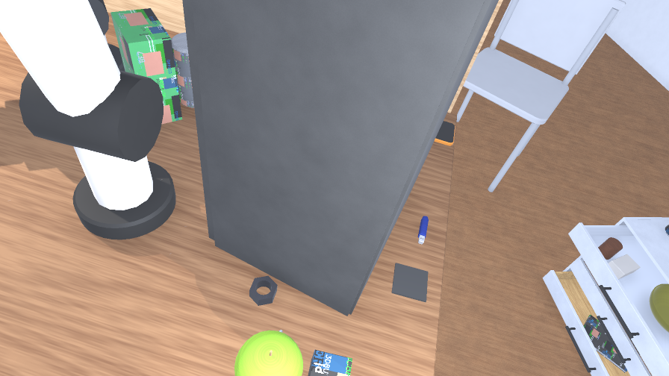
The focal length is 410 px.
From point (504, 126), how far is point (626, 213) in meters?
0.771

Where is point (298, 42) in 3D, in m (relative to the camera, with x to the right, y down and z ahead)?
(-0.027, -0.110, 0.306)

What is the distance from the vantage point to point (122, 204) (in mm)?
547

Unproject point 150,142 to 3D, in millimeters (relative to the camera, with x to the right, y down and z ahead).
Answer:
(-229, -57, 507)

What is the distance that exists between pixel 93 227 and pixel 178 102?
0.886 ft

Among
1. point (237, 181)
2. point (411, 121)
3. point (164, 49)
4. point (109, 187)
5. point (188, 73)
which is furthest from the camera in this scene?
point (188, 73)

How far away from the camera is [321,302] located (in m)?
0.551

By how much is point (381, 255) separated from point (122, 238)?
369 mm

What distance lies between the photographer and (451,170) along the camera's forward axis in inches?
30.51

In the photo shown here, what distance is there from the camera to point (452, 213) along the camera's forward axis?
6.151 ft

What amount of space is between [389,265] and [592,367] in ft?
4.224

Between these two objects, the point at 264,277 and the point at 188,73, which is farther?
the point at 188,73

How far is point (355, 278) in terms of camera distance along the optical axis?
478mm

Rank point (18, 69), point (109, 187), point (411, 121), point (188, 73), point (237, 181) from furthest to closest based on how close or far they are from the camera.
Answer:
1. point (18, 69)
2. point (188, 73)
3. point (109, 187)
4. point (237, 181)
5. point (411, 121)

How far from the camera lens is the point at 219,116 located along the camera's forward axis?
40.0 cm

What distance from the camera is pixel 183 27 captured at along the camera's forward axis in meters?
1.092

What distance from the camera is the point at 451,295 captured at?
5.196ft

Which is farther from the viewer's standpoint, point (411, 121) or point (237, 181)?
point (237, 181)

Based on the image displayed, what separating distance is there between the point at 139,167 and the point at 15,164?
0.820ft

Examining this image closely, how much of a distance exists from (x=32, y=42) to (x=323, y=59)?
0.834ft

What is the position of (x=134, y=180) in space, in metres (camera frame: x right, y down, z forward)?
(-0.262, -0.009, 0.533)

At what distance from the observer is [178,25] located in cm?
109.1

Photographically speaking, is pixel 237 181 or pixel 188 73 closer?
pixel 237 181
